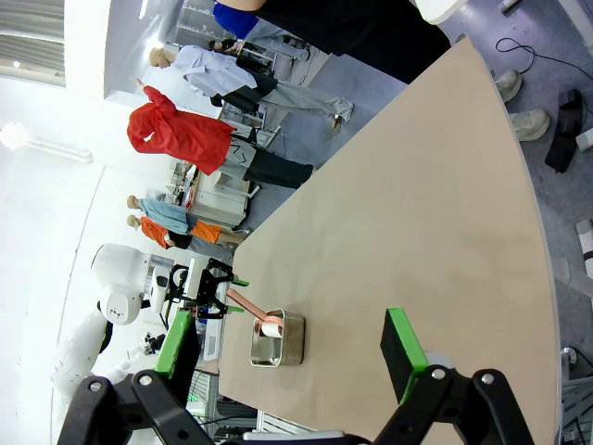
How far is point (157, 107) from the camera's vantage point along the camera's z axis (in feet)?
7.645

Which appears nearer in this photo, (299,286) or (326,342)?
(326,342)

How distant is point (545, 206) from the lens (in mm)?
1004

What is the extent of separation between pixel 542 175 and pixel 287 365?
113.5 cm

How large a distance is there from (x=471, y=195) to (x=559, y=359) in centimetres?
23.2

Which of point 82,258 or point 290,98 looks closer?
point 290,98

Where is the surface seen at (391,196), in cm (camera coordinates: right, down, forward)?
(15.8, -5.6, 54.7)

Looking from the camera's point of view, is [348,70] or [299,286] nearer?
[299,286]

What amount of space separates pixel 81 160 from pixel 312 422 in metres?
5.403

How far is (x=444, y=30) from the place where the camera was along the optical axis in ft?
5.552

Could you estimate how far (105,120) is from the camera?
13.445ft

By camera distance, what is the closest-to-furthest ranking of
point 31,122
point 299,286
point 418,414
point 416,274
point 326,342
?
1. point 418,414
2. point 416,274
3. point 326,342
4. point 299,286
5. point 31,122

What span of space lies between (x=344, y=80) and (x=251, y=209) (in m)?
1.986

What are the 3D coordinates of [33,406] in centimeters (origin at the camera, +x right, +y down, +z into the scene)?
(-341.4, 229.6, 290.6)

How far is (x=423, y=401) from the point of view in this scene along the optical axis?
0.265ft

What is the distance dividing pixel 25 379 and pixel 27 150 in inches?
134.07

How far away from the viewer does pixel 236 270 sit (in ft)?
4.303

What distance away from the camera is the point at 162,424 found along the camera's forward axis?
0.073 metres

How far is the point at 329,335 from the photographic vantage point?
0.606 metres

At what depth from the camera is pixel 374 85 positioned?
234.3 cm

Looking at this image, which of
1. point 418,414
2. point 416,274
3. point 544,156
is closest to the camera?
point 418,414

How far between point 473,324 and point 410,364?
30.0 cm

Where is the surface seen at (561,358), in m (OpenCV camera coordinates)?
(0.844, 0.412, 0.771)
